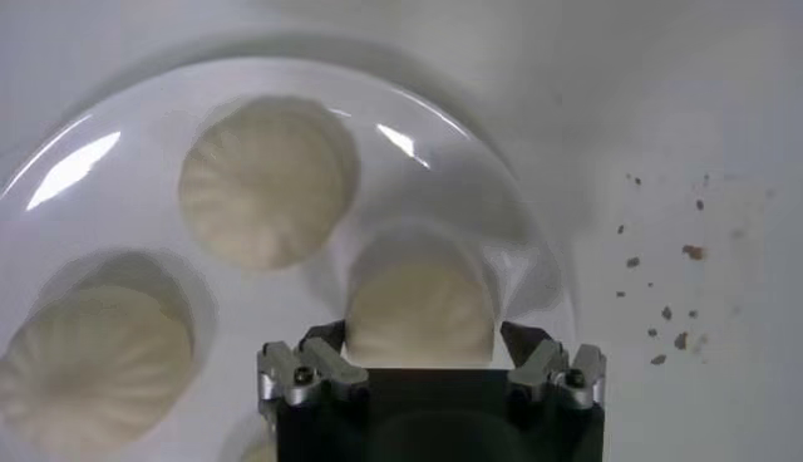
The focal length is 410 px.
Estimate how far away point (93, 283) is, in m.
0.219
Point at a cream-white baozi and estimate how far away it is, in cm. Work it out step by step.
Position in the image: (95, 363)
Edge pixels: (36, 315), (149, 429)
Span in the image = sqrt((149 - 36)^2 + (429 - 315)^2) = 161 px
Actual span ≈ 7.3 cm
Depth = focal length * actual span / span in the image = 410 * 7.3 / 161 = 18.6 cm
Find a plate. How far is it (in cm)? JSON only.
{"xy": [93, 229], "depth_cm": 21.4}
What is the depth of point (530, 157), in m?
0.245
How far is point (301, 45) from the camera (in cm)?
22.9
